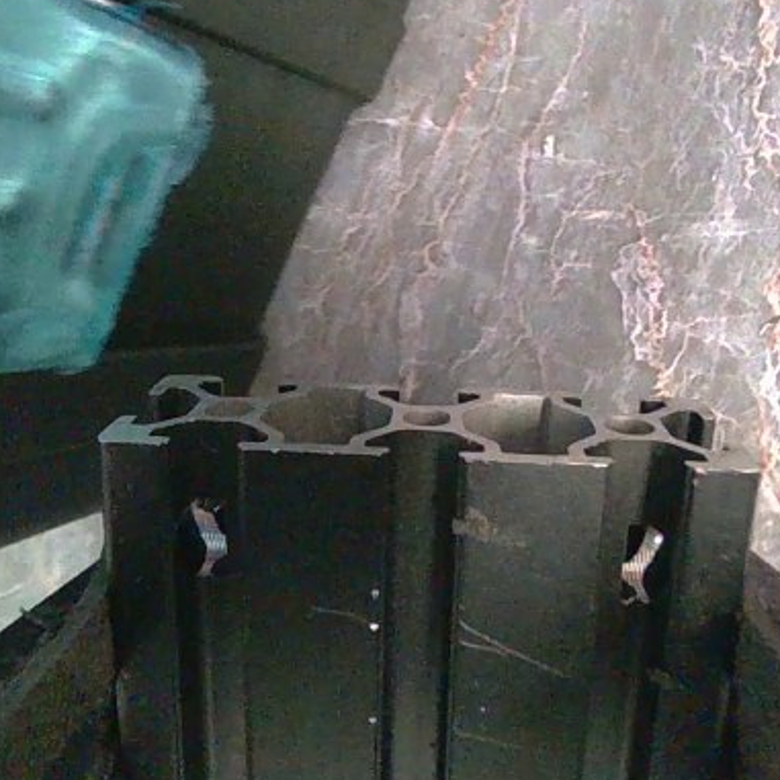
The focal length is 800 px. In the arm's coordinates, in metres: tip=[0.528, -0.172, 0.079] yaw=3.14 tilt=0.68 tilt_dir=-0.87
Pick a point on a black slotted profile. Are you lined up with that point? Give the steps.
Black slotted profile: at (426, 621)
Going straight down, the gripper lands at: (434, 623)
Error right in the image ≈ 0.009 m
Error up in the image ≈ 0.007 m
Image right, in the arm's axes = (cos(yaw), sin(yaw)) = (cos(3.14), sin(3.14)) = (-1.000, 0.002)
Image up, in the arm's axes = (-sin(yaw), cos(yaw)) = (-0.002, -1.000)
Move = error right × image right + error up × image up = 0.009 × (-1.000, 0.002) + 0.007 × (-0.002, -1.000) = (-0.009, -0.007) m
Target = tip + move = (0.528, -0.172) + (-0.009, -0.007) = (0.519, -0.179) m
Distance to move = √((-0.009)² + (-0.007)²) = 0.011 m
Lined up (within 0.02 m)? 0.011 < 0.02, so yes
